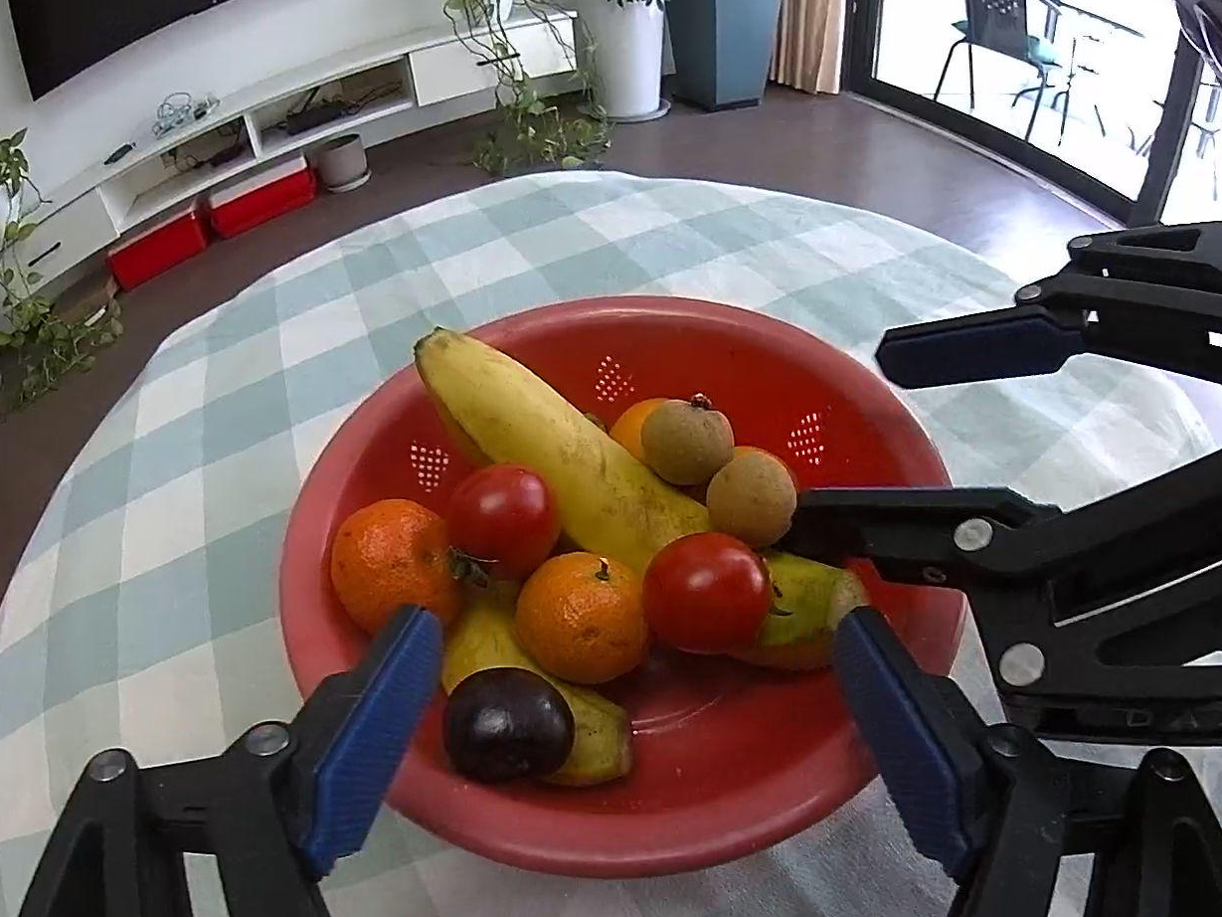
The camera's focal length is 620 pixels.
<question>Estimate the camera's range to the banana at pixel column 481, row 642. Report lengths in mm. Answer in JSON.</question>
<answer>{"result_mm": 170}</answer>
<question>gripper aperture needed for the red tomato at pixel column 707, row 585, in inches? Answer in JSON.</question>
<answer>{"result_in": 1.3}</answer>
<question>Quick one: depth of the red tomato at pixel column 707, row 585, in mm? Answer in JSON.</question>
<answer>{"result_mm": 153}</answer>
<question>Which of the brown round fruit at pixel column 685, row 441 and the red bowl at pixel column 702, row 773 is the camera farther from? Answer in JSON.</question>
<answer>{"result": "brown round fruit"}</answer>
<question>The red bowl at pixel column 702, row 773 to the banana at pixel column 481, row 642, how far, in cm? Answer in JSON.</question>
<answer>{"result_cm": 7.3}</answer>
